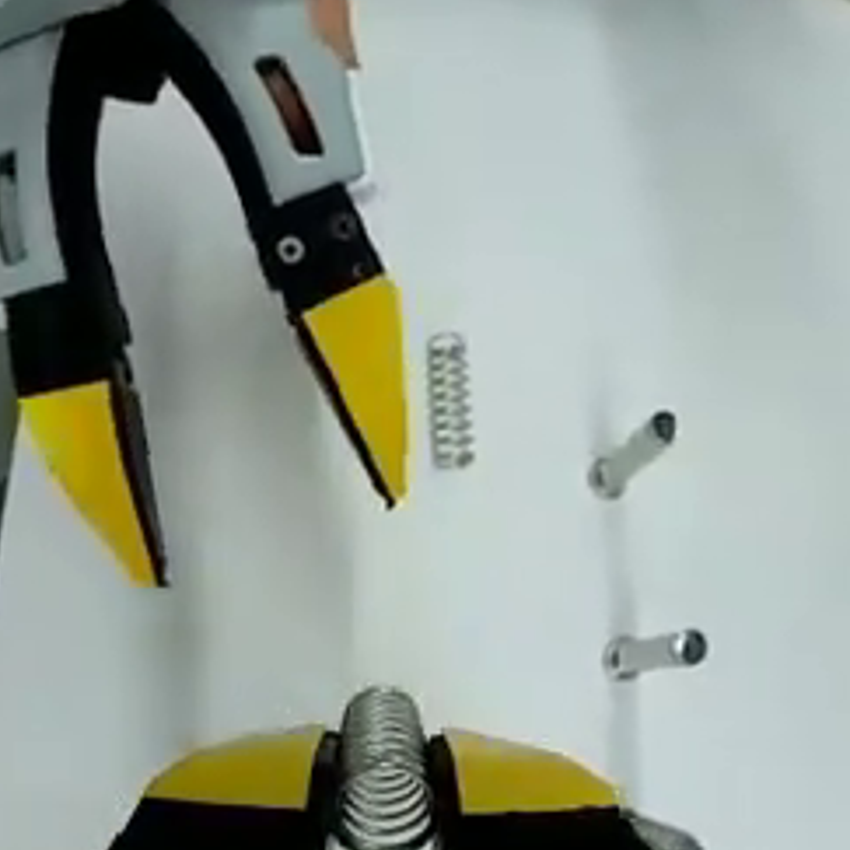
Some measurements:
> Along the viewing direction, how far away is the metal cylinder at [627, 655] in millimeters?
243
